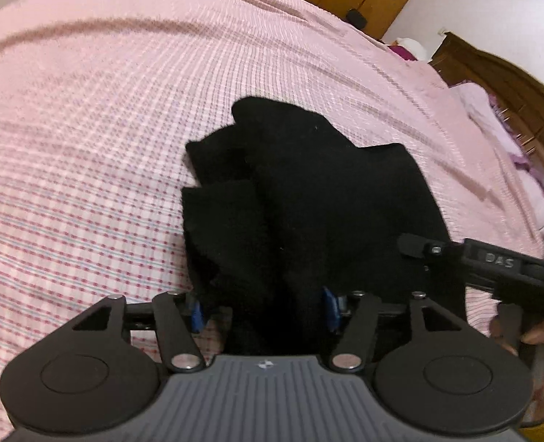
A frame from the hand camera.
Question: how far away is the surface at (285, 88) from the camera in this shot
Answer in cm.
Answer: ~37.6 centimetres

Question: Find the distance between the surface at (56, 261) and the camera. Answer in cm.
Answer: ~12.8 centimetres

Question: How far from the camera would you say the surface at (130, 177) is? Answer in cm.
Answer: ~18.3 centimetres

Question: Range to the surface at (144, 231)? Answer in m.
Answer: ~0.167 metres

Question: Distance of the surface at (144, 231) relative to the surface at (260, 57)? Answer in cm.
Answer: ~39.1 centimetres

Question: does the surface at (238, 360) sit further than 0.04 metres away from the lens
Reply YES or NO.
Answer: YES

